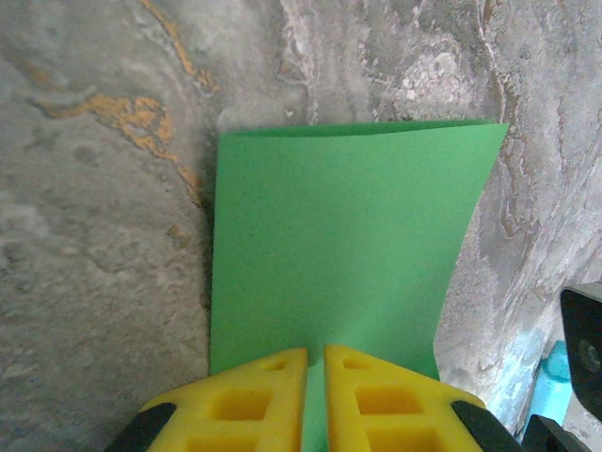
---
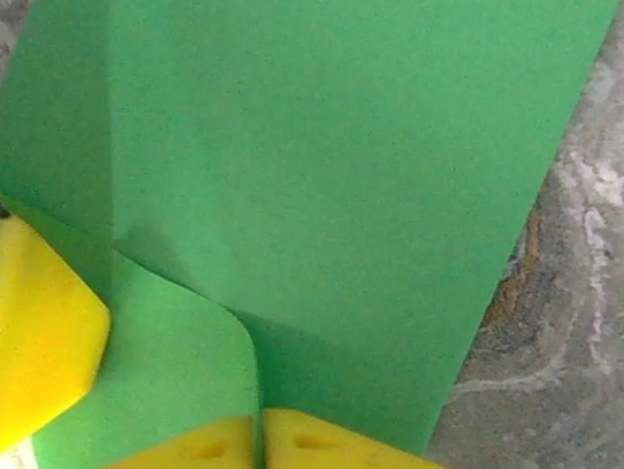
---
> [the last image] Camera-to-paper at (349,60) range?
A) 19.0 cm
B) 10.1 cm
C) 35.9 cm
B)
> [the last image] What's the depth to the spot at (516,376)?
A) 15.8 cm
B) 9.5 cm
B)
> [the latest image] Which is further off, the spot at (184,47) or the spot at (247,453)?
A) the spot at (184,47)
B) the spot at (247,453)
A)
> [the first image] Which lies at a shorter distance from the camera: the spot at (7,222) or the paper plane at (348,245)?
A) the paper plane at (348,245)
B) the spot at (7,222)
B)
